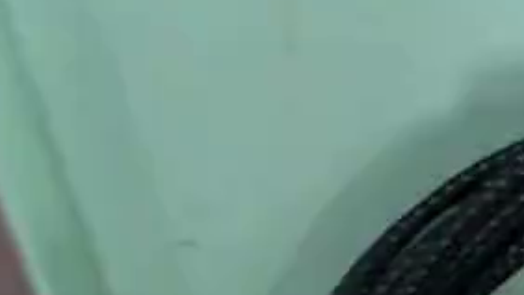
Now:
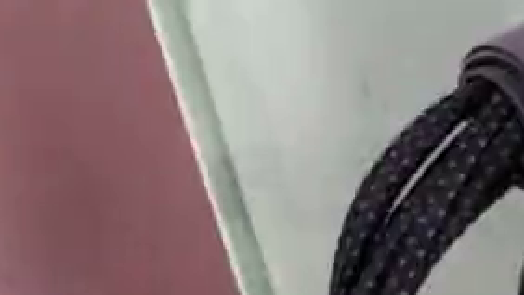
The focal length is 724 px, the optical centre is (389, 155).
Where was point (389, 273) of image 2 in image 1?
moved
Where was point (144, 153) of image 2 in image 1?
out of view
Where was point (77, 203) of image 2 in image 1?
out of view
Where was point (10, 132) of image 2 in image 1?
out of view
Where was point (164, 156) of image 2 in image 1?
out of view
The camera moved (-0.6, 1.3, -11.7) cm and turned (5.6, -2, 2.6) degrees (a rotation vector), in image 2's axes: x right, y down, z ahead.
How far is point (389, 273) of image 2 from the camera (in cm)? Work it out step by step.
Same point in image 1: it moved, so can't triangulate
Depth ≈ 12.0 cm
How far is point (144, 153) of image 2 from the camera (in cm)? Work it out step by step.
Same point in image 1: out of view, so can't triangulate
Depth ≈ 27.0 cm
